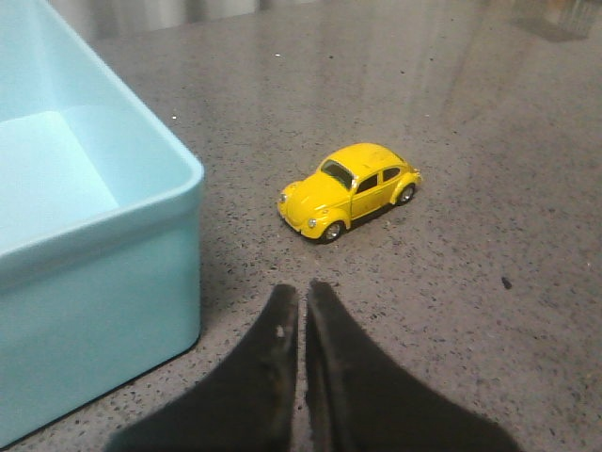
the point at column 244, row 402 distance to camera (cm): 6
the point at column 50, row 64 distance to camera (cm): 36
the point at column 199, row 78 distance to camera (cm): 49
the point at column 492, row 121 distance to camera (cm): 44
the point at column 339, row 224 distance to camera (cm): 30
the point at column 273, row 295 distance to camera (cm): 11
